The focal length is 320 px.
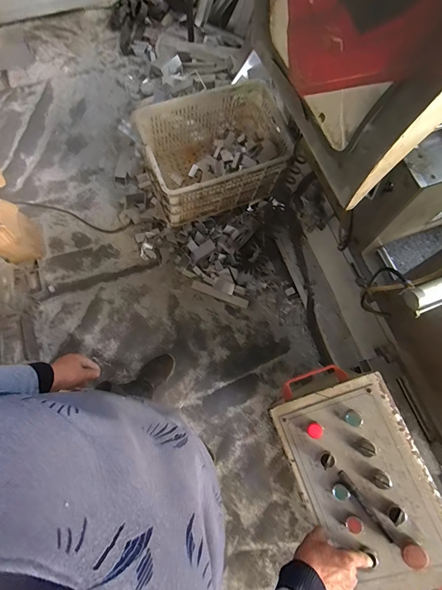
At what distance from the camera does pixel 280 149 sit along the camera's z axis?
1.180 m

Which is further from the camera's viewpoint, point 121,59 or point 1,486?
point 121,59

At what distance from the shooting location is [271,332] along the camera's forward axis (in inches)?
55.31

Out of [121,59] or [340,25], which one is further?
[121,59]

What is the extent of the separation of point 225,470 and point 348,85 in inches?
49.80

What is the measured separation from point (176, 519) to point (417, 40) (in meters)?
0.605

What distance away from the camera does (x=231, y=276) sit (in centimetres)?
140.9

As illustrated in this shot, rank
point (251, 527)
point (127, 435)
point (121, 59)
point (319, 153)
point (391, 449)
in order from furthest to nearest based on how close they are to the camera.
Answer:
point (121, 59), point (251, 527), point (319, 153), point (391, 449), point (127, 435)

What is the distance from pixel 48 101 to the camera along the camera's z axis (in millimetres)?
1694

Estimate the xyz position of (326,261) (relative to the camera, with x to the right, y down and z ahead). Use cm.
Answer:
(41.0, -13.0, 125.5)

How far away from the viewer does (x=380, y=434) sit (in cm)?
59.0

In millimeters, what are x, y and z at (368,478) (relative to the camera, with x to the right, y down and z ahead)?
(266, 332, 583)

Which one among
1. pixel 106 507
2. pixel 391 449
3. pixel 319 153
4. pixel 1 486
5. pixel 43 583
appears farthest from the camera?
pixel 319 153

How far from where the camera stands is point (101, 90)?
1721 mm

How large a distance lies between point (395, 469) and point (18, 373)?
2.184ft

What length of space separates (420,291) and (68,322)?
1.306 m

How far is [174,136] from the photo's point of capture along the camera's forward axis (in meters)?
1.245

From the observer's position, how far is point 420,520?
0.549m

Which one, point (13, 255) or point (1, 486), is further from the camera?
point (13, 255)

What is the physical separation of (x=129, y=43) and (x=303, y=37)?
163.3 cm

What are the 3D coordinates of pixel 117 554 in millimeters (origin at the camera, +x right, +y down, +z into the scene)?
(-66, 163, 204)

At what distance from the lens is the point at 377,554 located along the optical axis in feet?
1.826

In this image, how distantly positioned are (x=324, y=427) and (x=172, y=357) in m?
0.850
